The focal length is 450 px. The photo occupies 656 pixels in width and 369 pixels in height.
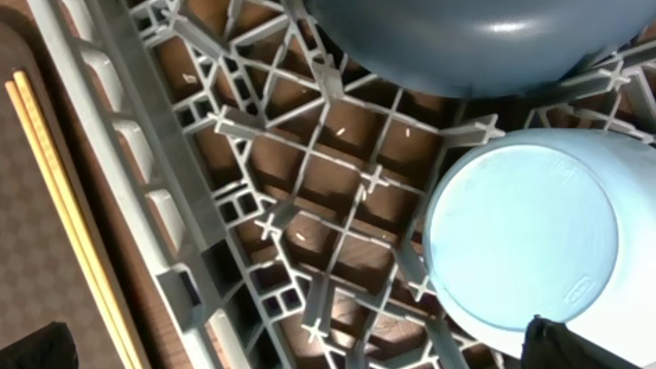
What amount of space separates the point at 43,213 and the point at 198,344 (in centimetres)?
18.2

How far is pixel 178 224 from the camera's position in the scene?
235mm

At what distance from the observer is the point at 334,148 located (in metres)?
0.294

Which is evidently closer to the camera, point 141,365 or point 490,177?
point 490,177

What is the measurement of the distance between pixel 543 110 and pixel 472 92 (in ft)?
0.219

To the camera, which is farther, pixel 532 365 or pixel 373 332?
pixel 373 332

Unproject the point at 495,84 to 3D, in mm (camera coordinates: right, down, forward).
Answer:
(79, -47, 222)

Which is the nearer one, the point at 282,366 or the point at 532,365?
the point at 532,365

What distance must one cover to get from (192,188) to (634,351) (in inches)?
9.04

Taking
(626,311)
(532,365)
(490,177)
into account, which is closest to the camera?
(532,365)

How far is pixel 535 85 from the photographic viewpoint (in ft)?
0.746

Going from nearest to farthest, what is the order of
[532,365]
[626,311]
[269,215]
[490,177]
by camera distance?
1. [532,365]
2. [626,311]
3. [490,177]
4. [269,215]

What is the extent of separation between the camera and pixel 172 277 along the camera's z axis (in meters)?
0.211

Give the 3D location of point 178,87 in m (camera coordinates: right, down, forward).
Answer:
(-0.099, -0.064, 0.293)

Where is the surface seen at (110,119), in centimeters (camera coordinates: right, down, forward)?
(-10.4, -3.1, 20.9)

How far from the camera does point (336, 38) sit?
0.236 meters

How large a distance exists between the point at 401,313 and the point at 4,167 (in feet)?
0.966

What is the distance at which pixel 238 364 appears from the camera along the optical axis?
9.16 inches

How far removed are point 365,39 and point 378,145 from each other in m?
0.082

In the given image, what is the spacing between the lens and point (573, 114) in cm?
27.5

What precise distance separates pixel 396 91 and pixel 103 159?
0.174 metres

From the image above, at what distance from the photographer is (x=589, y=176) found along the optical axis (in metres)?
0.191

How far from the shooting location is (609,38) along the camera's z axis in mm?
204
